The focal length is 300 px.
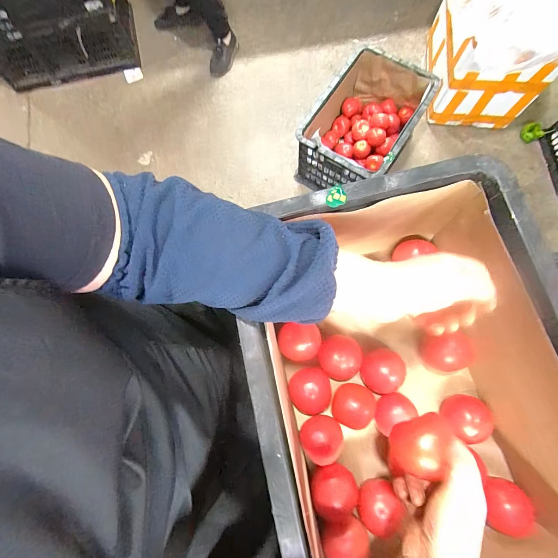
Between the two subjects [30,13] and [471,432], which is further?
[30,13]

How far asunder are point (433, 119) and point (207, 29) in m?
1.189

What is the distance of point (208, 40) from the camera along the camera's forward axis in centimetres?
151.9

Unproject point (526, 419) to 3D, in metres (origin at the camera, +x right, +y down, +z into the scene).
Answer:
(0.345, 0.195, 0.424)

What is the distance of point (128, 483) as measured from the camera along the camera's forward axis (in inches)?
8.86

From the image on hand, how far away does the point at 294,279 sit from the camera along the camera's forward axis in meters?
0.266

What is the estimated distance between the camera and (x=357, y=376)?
492 mm

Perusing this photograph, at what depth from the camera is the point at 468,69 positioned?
1154 mm

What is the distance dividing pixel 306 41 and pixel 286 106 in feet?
1.240

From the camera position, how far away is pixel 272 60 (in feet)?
5.028

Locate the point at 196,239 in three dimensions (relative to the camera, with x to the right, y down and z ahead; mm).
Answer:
(-72, -35, 263)

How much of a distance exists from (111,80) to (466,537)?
202.5cm

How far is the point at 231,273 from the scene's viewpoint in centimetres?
26.9

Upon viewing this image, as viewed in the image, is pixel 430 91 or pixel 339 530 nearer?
pixel 339 530

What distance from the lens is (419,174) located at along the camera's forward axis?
354 millimetres

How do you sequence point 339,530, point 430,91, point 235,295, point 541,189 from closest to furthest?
point 235,295 < point 339,530 < point 430,91 < point 541,189

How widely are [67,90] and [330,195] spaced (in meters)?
1.775

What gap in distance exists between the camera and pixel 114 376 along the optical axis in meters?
0.209

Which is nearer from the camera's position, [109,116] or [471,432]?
[471,432]

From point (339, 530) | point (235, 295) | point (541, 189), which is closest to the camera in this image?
point (235, 295)

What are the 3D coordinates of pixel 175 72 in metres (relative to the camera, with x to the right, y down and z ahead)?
(-0.536, -1.066, 1.572)

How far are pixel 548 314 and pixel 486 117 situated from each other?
1.447 meters

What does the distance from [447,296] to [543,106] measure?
1888 millimetres
